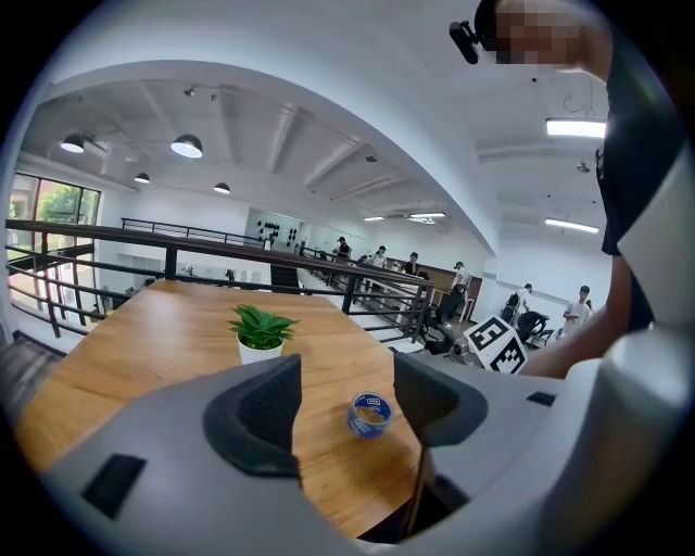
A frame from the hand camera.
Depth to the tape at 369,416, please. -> Depth: 0.294 meters.
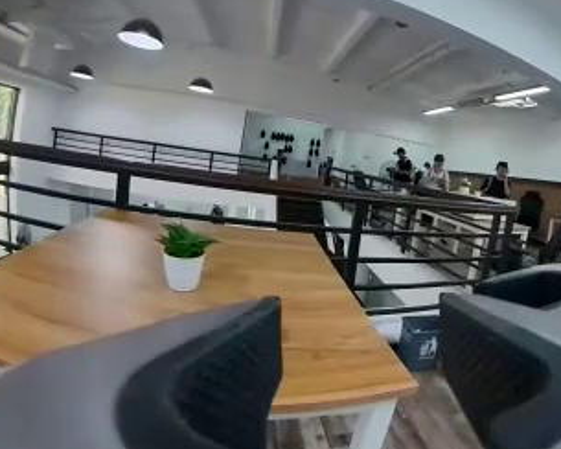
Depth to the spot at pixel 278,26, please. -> Depth: 4.405 meters.
